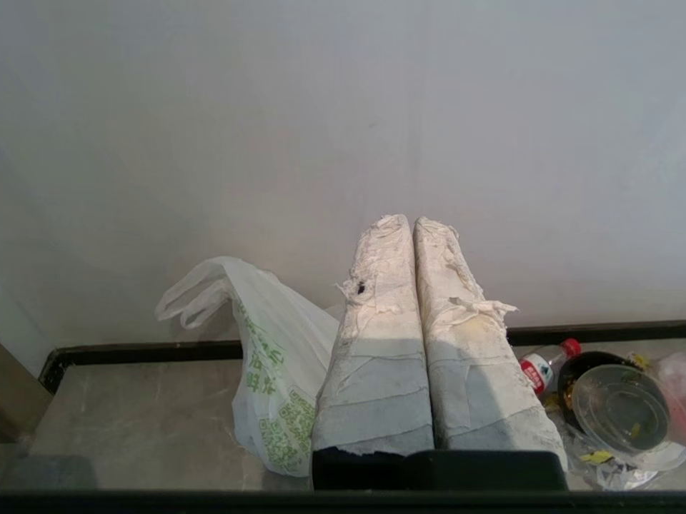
From where the picture was taken, point (63, 335) is about 0.851 m away.
Point (152, 83) sits 0.522 m from the camera.
Given point (132, 350) and point (603, 23), the farther one from the lens is point (132, 350).
The extra depth of point (582, 313) over point (421, 123) is 0.268 m.
